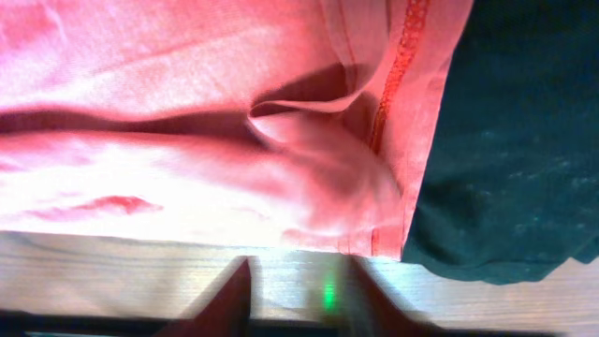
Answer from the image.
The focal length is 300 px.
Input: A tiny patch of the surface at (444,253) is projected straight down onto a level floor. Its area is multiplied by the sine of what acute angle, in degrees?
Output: Approximately 78 degrees
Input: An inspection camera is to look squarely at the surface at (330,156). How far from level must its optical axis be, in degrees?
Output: Approximately 62 degrees
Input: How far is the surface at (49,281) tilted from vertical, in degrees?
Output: Approximately 90 degrees
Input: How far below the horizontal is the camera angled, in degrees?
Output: Approximately 49 degrees
